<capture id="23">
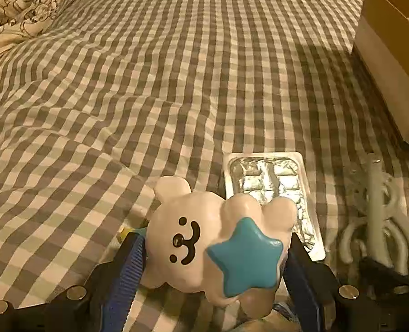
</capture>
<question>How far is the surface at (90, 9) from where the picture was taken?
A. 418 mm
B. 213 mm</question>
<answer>A.</answer>
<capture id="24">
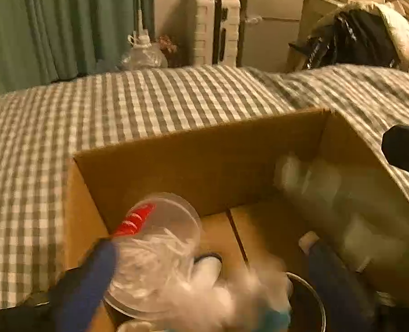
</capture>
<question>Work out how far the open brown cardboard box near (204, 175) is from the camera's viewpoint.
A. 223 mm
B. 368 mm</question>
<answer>A.</answer>
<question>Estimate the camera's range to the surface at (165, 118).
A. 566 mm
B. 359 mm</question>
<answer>B.</answer>
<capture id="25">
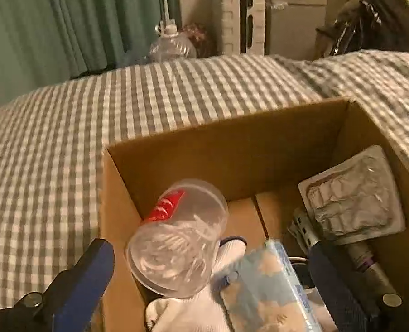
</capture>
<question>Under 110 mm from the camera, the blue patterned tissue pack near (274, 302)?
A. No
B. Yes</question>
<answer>A.</answer>
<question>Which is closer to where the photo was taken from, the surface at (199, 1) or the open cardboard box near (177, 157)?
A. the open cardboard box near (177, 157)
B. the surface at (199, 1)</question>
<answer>A.</answer>
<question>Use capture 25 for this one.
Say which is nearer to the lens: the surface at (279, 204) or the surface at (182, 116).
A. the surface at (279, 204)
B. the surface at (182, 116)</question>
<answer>A.</answer>
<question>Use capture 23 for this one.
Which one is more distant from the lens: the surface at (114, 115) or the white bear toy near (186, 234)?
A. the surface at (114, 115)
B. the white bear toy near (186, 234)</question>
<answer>A.</answer>
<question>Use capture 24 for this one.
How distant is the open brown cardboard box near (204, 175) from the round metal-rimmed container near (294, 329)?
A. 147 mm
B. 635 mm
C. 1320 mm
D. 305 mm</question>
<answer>A.</answer>
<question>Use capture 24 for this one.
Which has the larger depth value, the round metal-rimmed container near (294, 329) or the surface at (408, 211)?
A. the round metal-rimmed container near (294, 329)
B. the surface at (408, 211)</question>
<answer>A.</answer>
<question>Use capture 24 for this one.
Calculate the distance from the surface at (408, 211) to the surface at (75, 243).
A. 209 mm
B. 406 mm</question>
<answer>A.</answer>
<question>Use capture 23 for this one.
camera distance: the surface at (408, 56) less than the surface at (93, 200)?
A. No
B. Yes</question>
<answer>A.</answer>
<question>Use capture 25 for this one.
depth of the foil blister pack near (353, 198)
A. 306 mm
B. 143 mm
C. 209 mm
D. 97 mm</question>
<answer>C.</answer>
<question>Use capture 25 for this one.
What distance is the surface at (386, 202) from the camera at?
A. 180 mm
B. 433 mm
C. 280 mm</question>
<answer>A.</answer>
